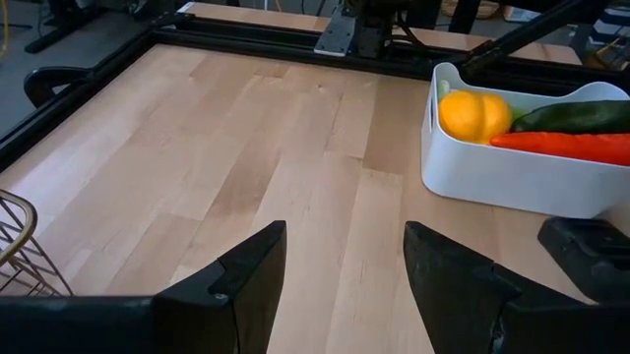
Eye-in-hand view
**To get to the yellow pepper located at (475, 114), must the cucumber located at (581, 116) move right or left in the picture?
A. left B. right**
A. left

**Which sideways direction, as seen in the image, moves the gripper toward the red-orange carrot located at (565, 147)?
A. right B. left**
A. right

